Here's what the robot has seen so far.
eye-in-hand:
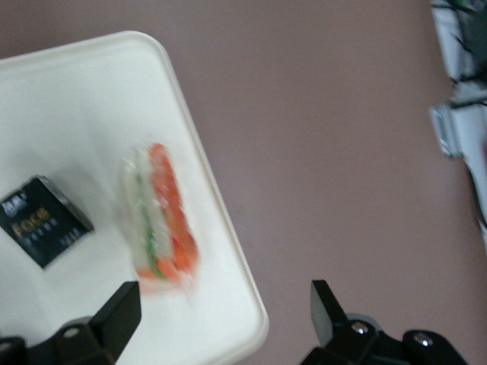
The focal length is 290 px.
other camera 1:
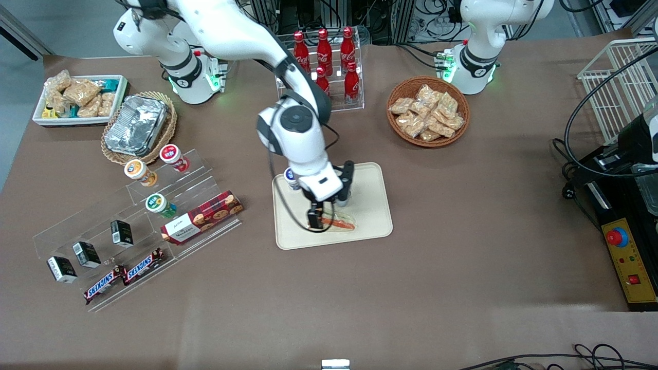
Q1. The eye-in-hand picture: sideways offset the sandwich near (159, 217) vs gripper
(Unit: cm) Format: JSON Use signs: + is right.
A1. {"right_cm": -7.7}

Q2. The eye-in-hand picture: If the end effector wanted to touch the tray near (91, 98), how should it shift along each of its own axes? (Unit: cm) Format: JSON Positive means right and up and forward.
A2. {"right_cm": -15.5, "up_cm": 12.2, "forward_cm": 16.8}

